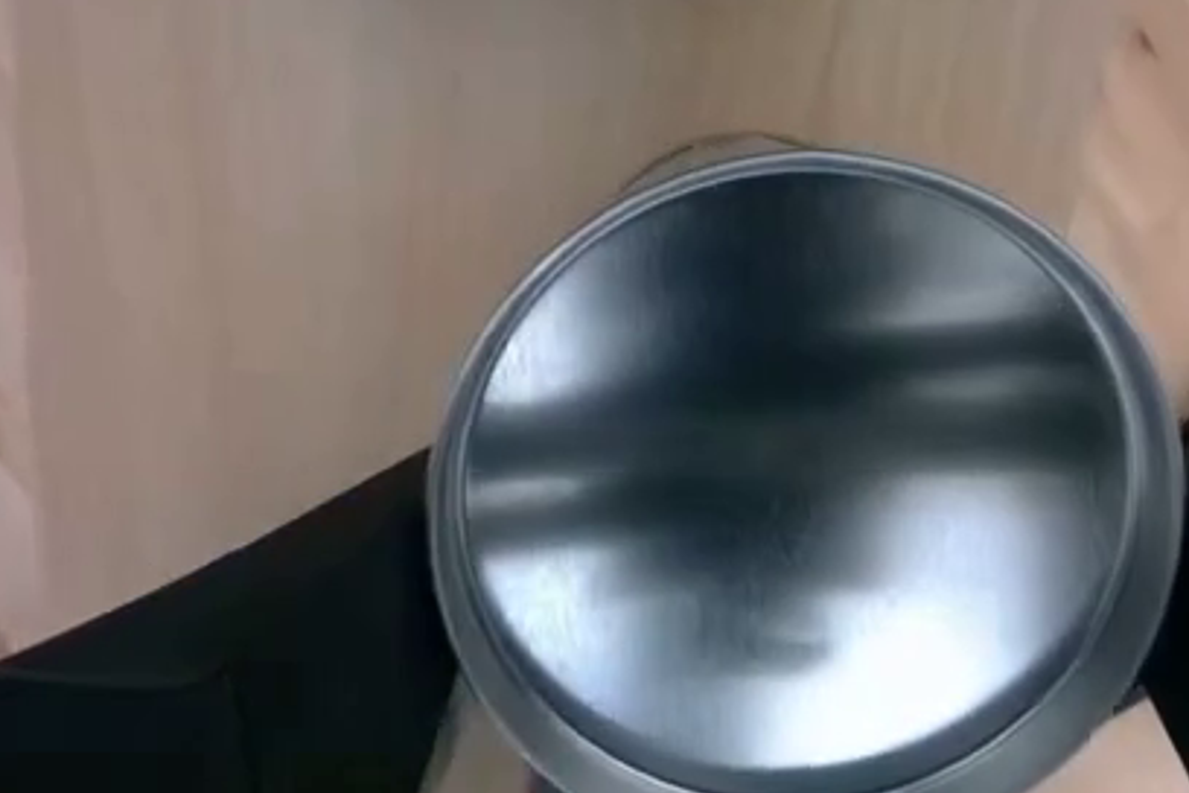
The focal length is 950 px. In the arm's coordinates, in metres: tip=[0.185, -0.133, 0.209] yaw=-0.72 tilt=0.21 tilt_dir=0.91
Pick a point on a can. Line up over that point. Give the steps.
Can: pixel (797, 491)
Where the gripper would land: (805, 467)
Error right in the image ≈ -0.004 m
Error up in the image ≈ 0.006 m (measured parallel to the ground, though from here the point appears below the landing spot)
Image right, in the arm's axes = (cos(yaw), sin(yaw)) = (cos(-0.72), sin(-0.72)) = (0.752, -0.659)
Image up, in the arm's axes = (-sin(yaw), cos(yaw)) = (0.659, 0.752)
Move = error right × image right + error up × image up = -0.004 × (0.752, -0.659) + 0.006 × (0.659, 0.752) = (0.001, 0.007) m
Goal = tip + move = (0.185, -0.133) + (0.001, 0.007) = (0.186, -0.126) m
Length of the move = √(0.001² + 0.007²) = 0.007 m
Lined up before moving (within 0.02 m)? 0.007 < 0.02, so yes
